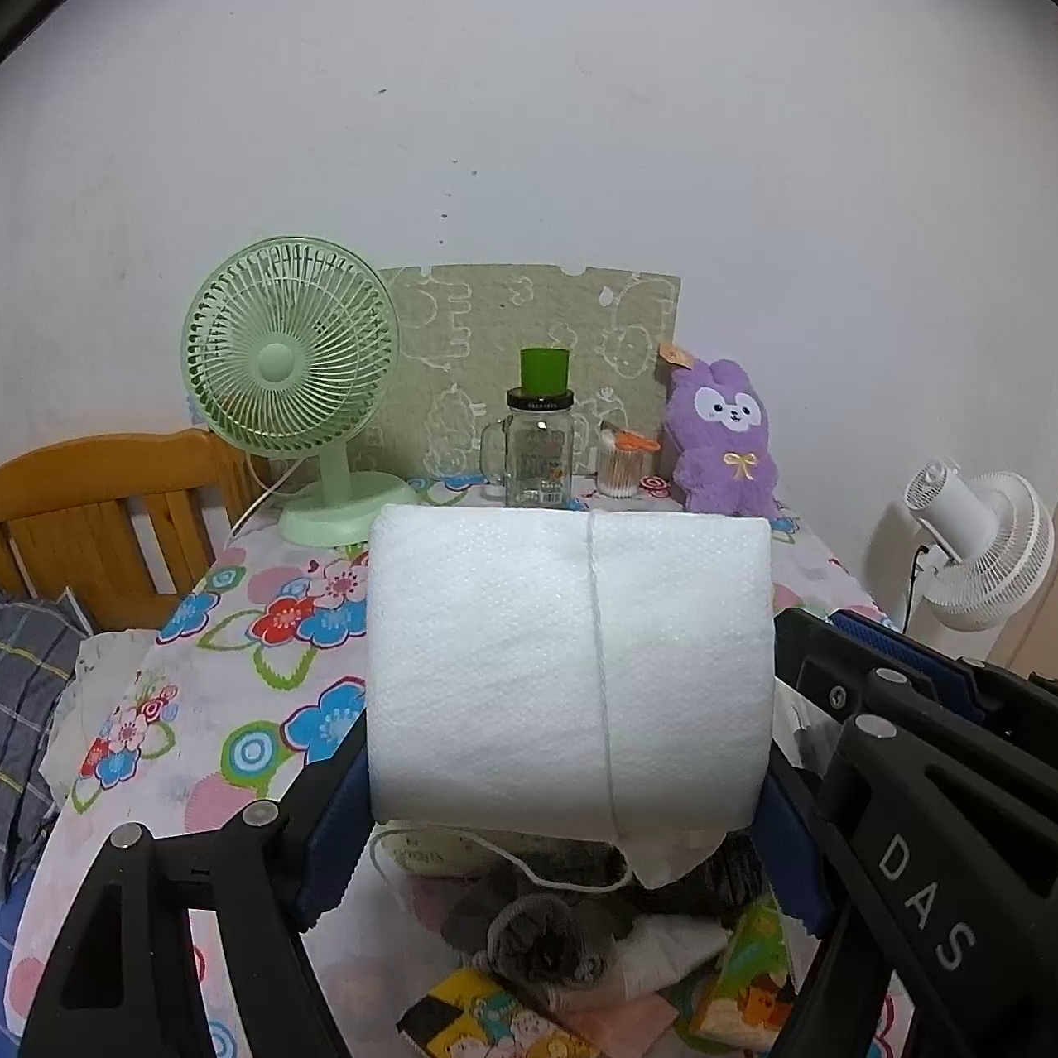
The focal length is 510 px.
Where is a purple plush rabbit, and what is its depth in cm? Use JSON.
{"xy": [716, 418], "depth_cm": 57.0}
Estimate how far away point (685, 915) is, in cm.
19.9
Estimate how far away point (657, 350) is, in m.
0.612
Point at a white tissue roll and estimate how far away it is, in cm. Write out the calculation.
Pixel: (486, 687)
Endpoints: (565, 837), (574, 512)
Apparent span = sqrt((574 - 565)^2 + (837 - 512)^2) = 325 px
True span ≈ 6.3 cm
Distance = focal length * true span / apparent span = 510 * 6.3 / 325 = 9.9 cm
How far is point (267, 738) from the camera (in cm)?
29.6
